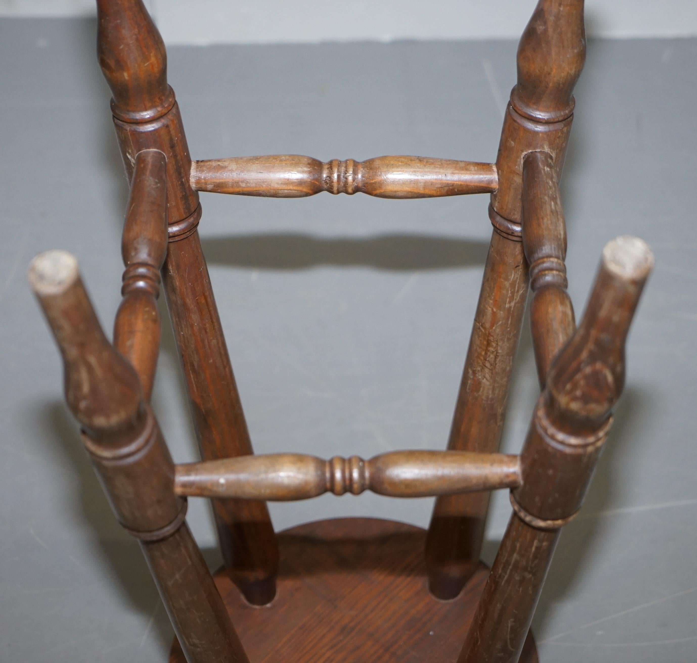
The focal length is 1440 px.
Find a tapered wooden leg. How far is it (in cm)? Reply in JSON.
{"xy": [219, 416], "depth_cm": 109.7}
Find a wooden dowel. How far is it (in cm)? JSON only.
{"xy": [347, 476], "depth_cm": 87.6}
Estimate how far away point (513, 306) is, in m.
1.044
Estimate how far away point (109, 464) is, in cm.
83.3
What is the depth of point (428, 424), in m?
1.446
